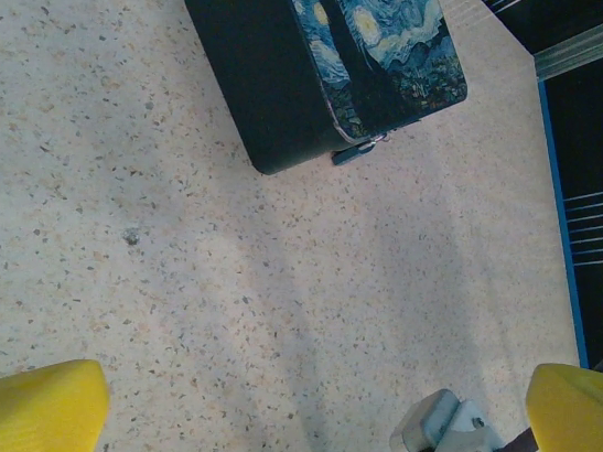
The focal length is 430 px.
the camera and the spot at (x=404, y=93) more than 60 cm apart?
Nope.
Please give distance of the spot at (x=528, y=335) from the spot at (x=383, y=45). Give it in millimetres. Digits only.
407
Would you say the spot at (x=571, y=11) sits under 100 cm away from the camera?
Yep.
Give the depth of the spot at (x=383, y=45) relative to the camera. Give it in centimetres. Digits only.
25.6
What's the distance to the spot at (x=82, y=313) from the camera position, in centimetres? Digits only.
18.8
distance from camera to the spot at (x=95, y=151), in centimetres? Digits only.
20.5
